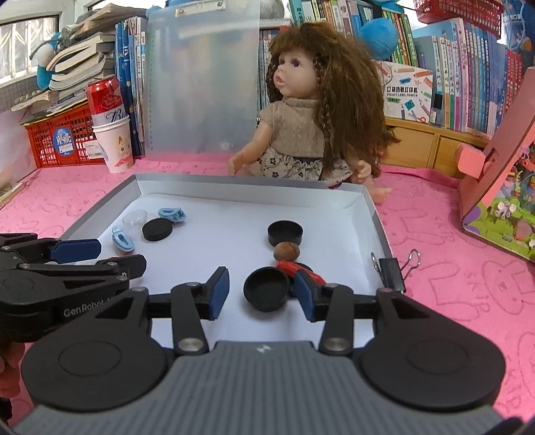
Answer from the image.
how wide the black cap is in cm? Answer in JSON.
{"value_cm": 3.3}

